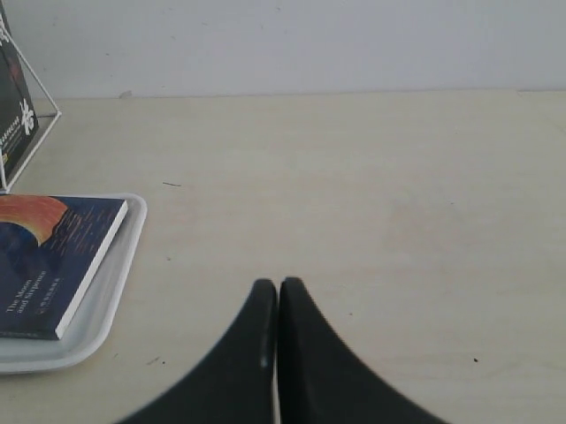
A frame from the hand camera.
Input: Estimate how far from the lens the tray at [110, 296] is.
Output: about 34.5cm
Input: What margin of depth does the spot at pixel [300, 153] have over the blue book at [53, 260]?
Output: about 16.1cm
Input: Does the spot at pixel [384, 177] lie farther from the camera than the spot at pixel [59, 403]? Yes or no?
Output: yes
Input: For this image, determine the depth of the spot at pixel [215, 134].
Output: about 56.4cm
Input: i need the depth for the spot at pixel [195, 75]
Output: about 64.5cm
Input: Does the spot at pixel [510, 193] appear closer to the camera than the spot at pixel [409, 354] in this picture? Yes or no?
Output: no
